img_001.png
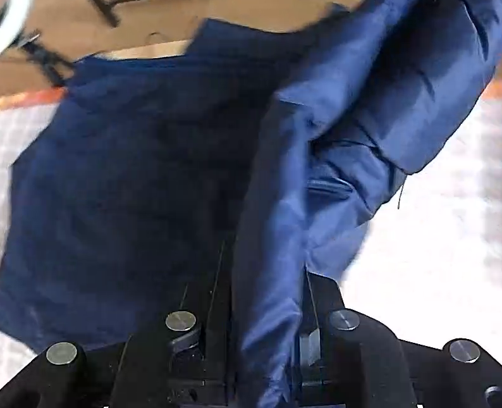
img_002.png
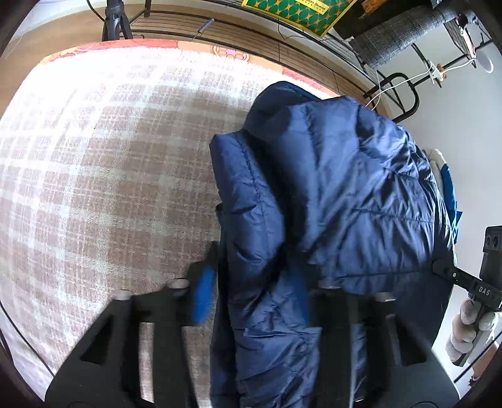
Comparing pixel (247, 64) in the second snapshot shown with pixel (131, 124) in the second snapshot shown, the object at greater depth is pixel (247, 64) in the second snapshot shown.
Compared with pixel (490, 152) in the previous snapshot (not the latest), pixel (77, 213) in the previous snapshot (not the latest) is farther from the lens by 3 inches.
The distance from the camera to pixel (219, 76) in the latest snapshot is 9 inches.
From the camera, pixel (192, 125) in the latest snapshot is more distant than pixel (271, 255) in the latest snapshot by 3 inches.
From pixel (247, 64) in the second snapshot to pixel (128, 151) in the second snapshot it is 8 inches.
